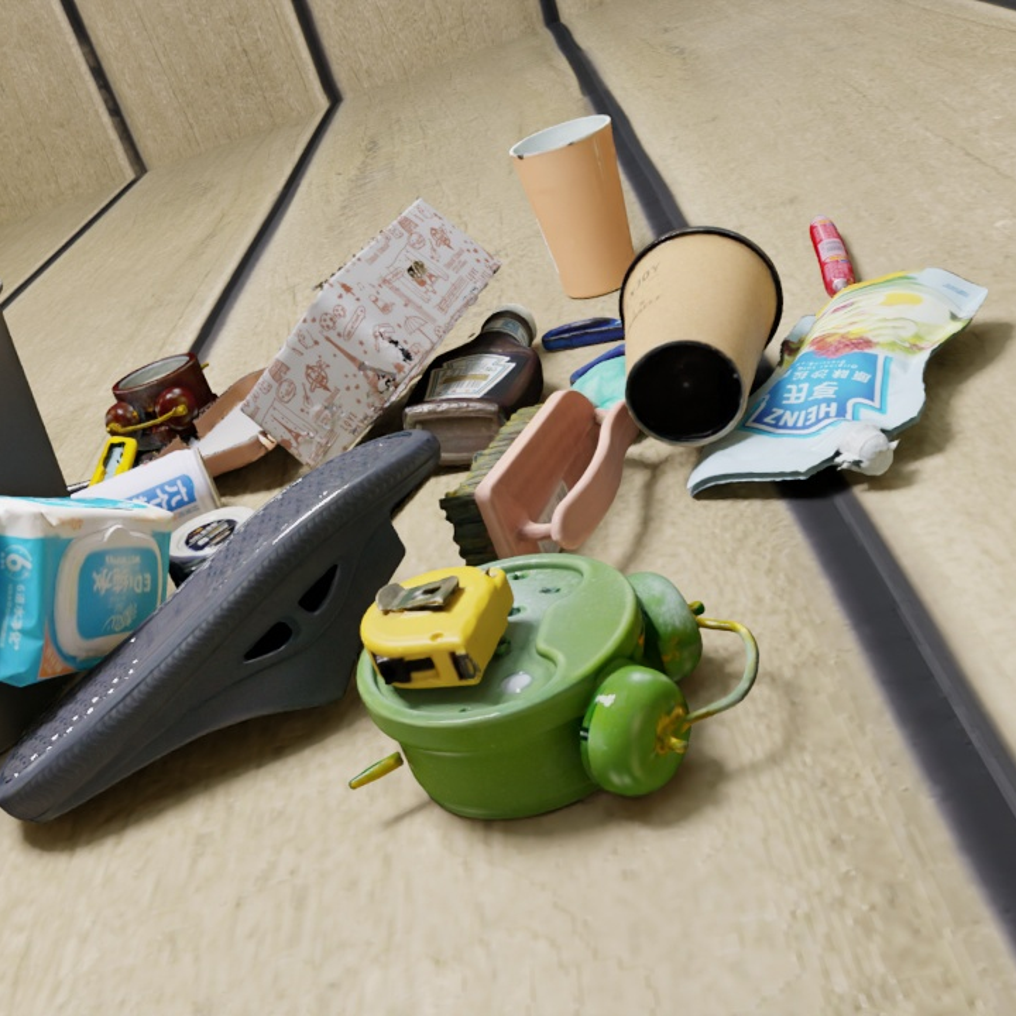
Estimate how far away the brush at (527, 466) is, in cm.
67.6
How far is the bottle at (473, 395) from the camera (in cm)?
86.8
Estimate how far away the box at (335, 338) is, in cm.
92.2
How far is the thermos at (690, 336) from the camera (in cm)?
70.9
